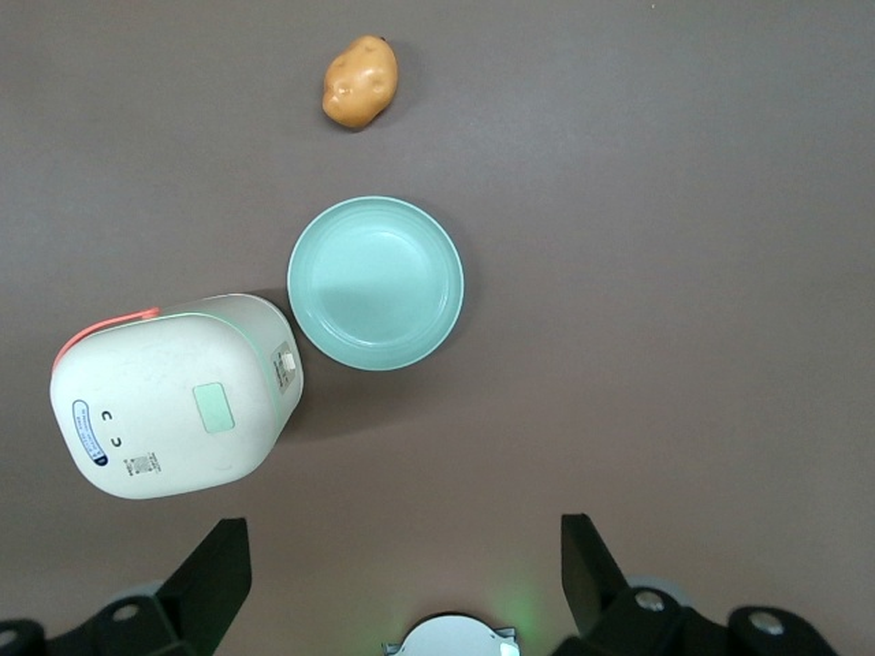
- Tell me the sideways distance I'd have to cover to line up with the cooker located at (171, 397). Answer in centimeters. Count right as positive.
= -22.9
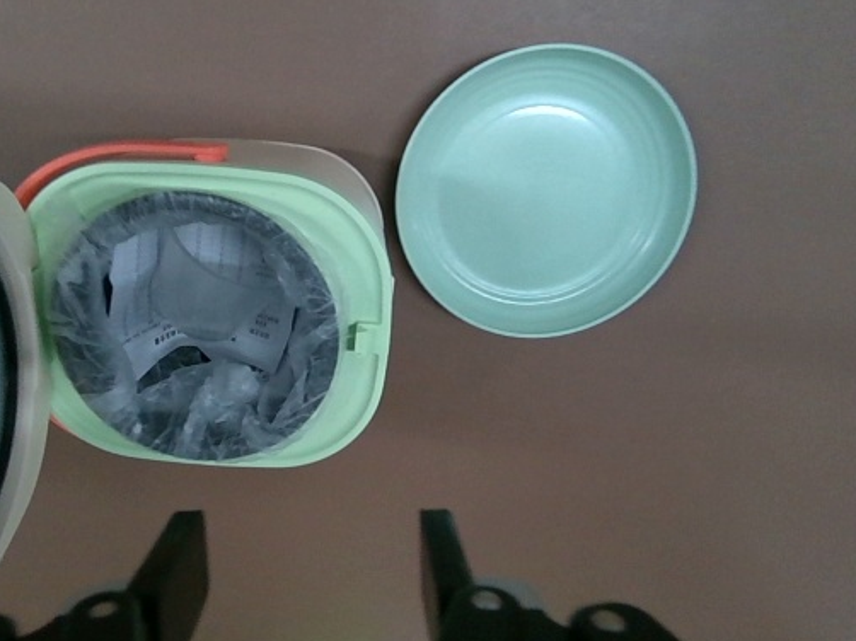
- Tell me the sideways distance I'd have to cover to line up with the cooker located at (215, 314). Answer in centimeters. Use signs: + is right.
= -6.6
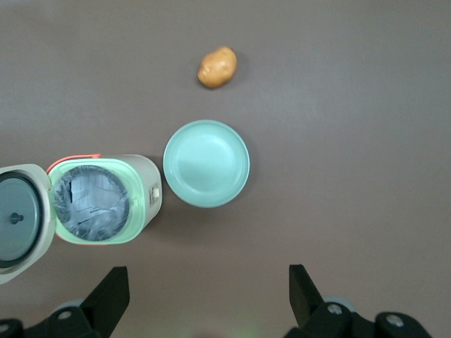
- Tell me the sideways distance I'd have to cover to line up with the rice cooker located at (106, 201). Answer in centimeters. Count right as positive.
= -22.0
